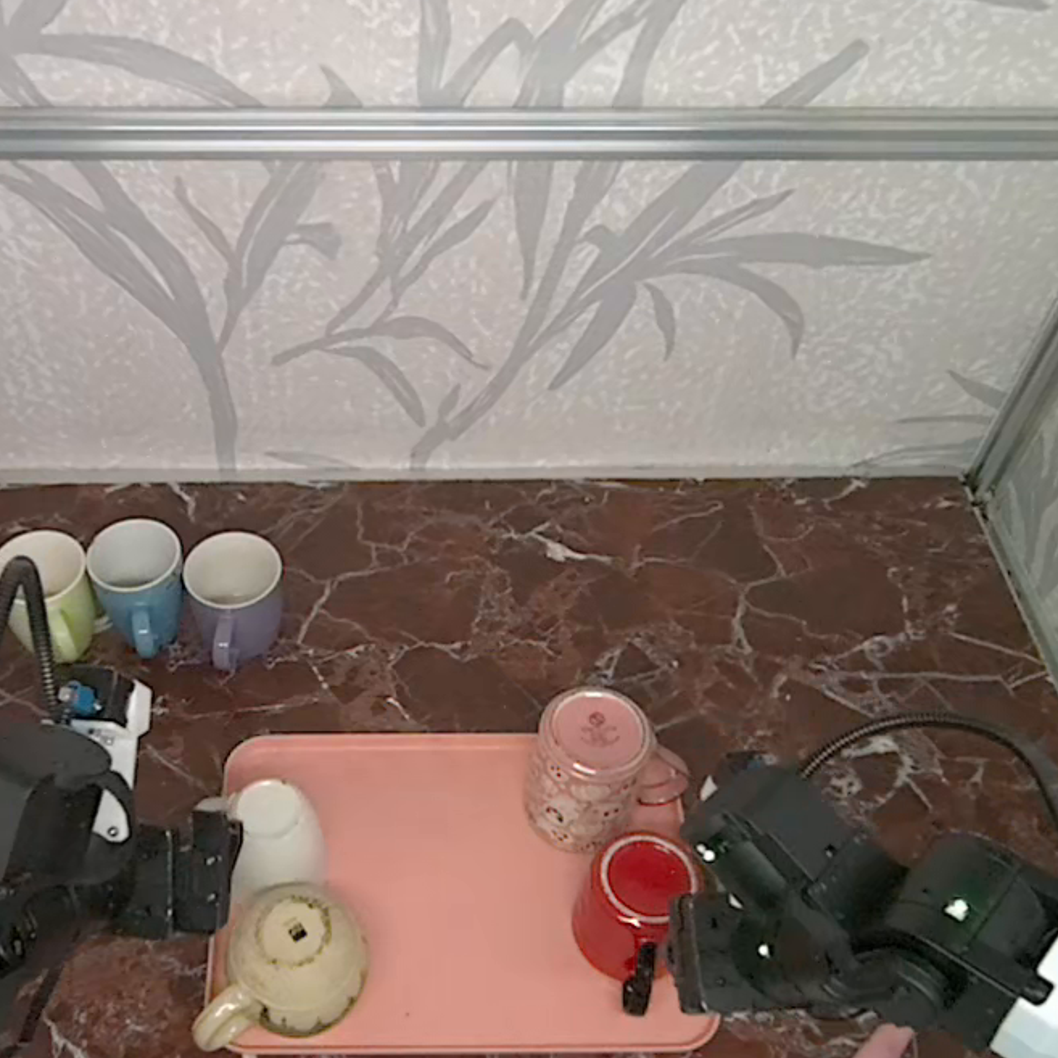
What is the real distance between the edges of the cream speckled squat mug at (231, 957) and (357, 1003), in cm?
9.4
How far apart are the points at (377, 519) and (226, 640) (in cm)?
25.6
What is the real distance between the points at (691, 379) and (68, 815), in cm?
86.4
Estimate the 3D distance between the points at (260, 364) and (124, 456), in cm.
19.6
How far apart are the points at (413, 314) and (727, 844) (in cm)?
68.0
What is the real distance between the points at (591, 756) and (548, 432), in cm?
45.8
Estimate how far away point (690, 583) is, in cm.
116.0
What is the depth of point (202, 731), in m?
1.053
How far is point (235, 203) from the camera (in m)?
1.045
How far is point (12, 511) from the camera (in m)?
1.226
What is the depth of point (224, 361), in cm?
117.3
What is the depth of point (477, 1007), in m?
0.886
